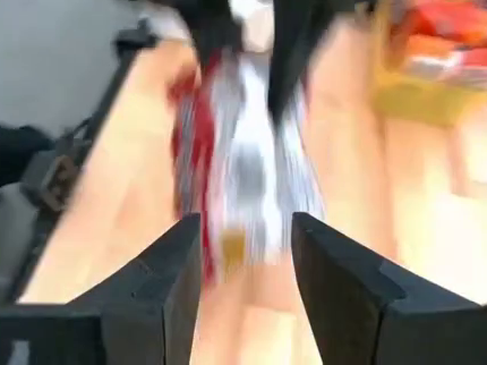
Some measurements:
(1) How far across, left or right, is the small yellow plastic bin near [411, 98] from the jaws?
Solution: 0.213 meters to the right.
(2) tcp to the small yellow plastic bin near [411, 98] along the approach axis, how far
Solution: ~0.324 meters.
